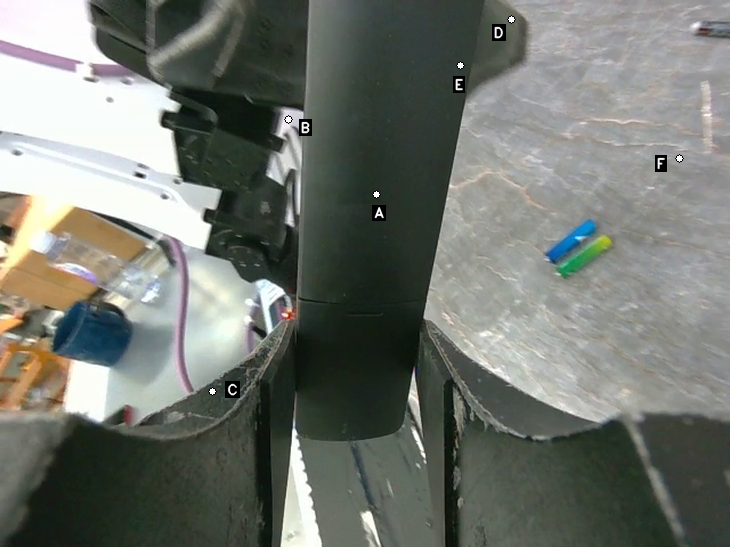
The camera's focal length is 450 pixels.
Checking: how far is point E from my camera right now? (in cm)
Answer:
About 10.2 cm
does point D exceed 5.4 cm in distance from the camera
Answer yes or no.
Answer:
Yes
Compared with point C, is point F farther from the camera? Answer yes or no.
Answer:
Yes
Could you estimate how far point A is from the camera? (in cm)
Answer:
About 11.1 cm
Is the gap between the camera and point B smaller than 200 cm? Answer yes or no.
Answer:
Yes
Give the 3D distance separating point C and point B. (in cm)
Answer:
About 67.1 cm
